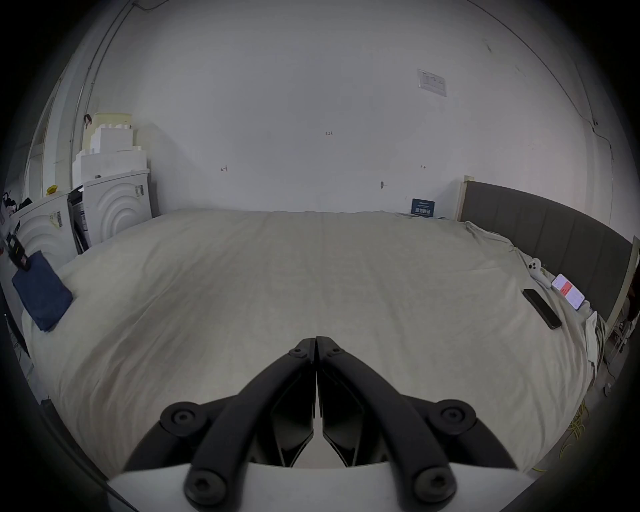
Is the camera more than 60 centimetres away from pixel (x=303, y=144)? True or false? True
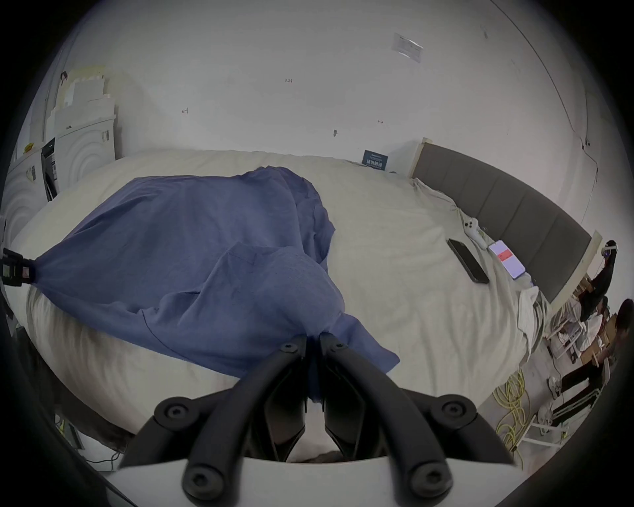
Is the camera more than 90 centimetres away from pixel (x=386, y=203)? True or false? False
